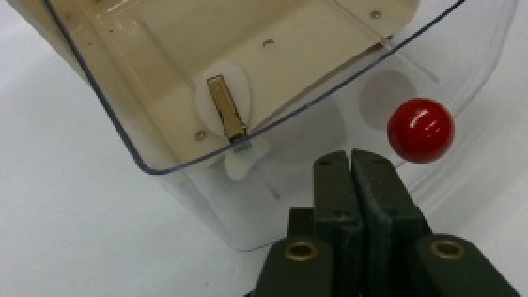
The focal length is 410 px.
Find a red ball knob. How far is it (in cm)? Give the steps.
Location: (421, 130)
Edges: (386, 130), (453, 130)
Size in the image = 453 - 386 = 67 px
True size: about 1.5 cm
Depth = focal length * true size / size in the image = 410 * 1.5 / 67 = 9.2 cm
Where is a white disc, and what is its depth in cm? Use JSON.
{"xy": [239, 89], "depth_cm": 17.7}
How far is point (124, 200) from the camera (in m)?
0.18
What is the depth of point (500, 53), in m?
0.18
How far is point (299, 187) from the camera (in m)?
0.16
